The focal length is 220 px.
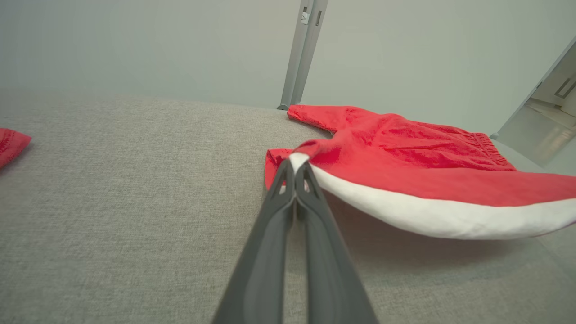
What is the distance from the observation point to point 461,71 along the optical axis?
745mm

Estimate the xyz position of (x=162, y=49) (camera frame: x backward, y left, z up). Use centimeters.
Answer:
(-53.2, 30.8, 25.9)

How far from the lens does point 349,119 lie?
1.078 ft

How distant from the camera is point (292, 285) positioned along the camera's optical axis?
5.70 inches

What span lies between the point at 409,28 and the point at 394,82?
6.37 inches

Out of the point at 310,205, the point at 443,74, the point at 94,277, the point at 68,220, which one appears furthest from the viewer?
the point at 443,74

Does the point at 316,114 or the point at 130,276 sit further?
the point at 316,114

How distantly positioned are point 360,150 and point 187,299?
22.5 centimetres

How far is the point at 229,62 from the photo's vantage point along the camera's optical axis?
0.581 meters

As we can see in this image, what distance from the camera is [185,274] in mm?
136

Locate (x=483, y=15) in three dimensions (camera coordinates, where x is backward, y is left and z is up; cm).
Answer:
(-63.3, -58.8, 42.3)

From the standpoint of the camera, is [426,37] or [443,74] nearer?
[426,37]

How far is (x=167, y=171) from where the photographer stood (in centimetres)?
19.8

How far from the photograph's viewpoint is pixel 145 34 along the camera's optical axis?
0.505m

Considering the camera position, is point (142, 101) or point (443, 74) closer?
point (142, 101)

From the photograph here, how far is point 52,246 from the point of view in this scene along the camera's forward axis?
130 millimetres

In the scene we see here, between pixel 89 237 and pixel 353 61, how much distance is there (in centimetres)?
69.8

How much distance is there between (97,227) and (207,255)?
7.8cm

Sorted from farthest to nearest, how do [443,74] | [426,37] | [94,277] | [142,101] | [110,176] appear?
1. [443,74]
2. [426,37]
3. [142,101]
4. [110,176]
5. [94,277]

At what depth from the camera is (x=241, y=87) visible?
24.77 inches

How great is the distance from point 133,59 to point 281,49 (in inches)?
14.63

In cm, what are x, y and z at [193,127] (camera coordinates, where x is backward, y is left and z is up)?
(-26.2, 11.3, 3.3)

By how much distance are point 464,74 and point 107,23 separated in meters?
1.065
